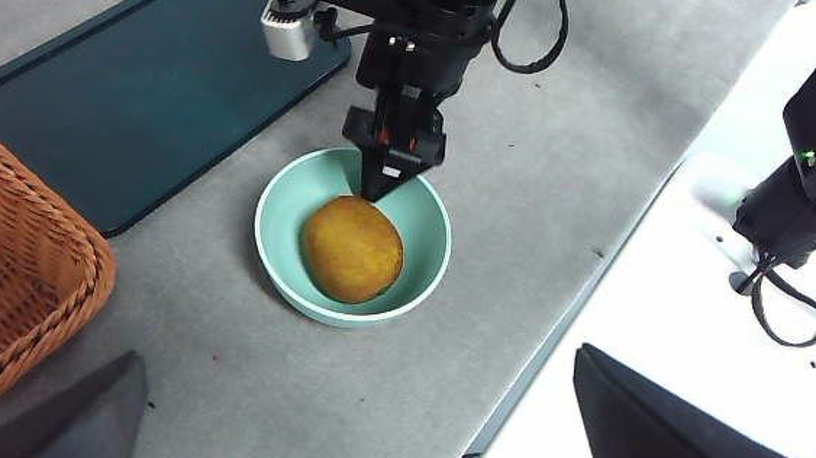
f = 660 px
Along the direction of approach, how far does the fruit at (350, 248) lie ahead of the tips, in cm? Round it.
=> 27 centimeters
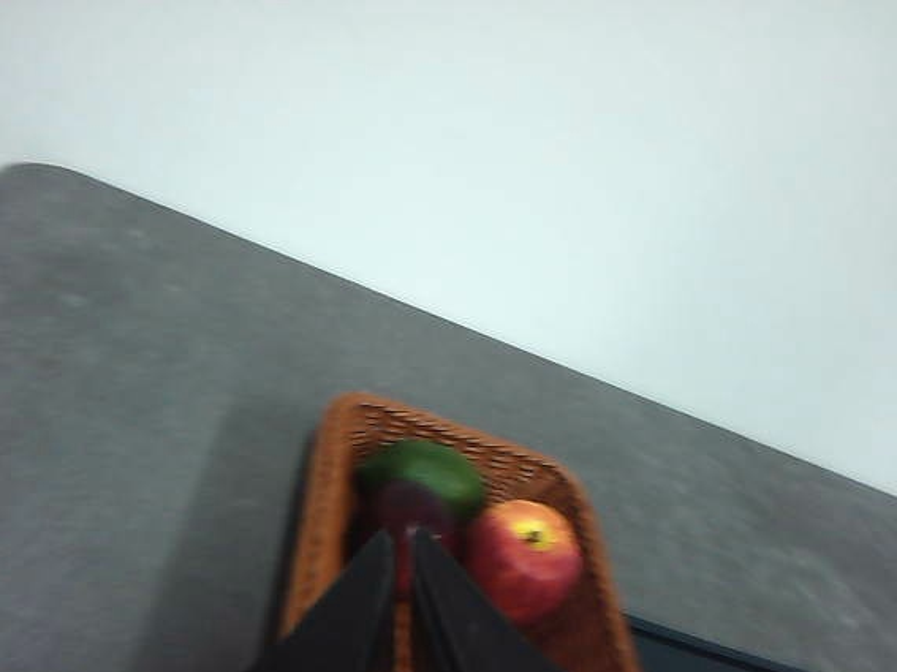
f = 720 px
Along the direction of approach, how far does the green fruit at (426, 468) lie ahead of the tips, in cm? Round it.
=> 29 centimeters
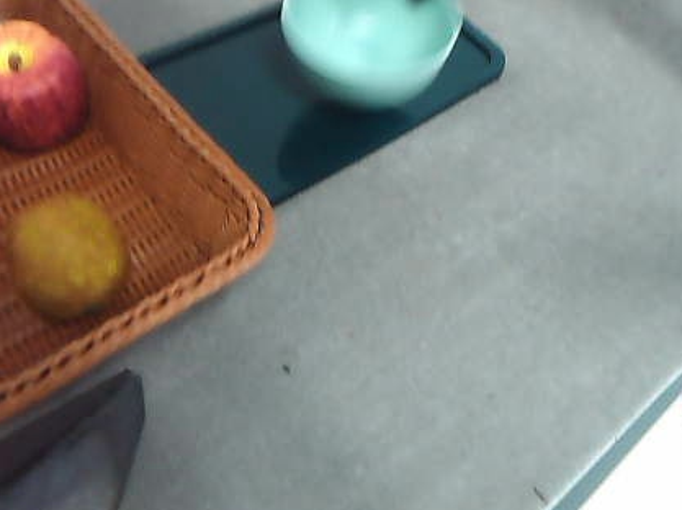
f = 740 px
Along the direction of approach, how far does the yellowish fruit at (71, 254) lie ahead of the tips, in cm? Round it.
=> 25 centimeters
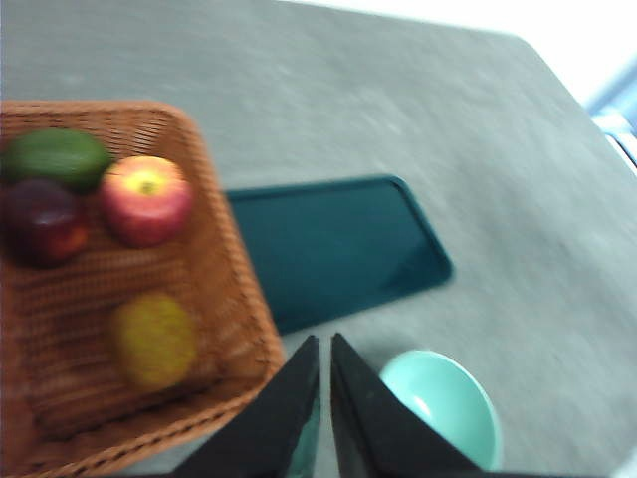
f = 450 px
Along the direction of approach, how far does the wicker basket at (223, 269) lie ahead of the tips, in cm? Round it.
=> 24 centimeters
